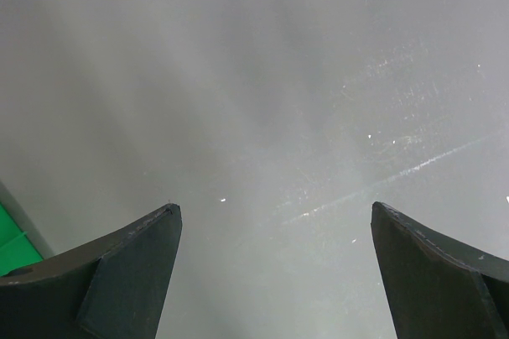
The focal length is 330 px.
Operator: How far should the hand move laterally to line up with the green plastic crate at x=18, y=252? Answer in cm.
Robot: For the green plastic crate at x=18, y=252: 19.5 centimetres to the left.
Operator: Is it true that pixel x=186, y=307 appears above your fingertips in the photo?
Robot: No.
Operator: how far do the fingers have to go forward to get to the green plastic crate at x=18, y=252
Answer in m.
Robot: Close to 0.027 metres.
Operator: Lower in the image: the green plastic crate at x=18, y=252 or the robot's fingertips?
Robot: In the image, the green plastic crate at x=18, y=252 appears lower than the robot's fingertips.
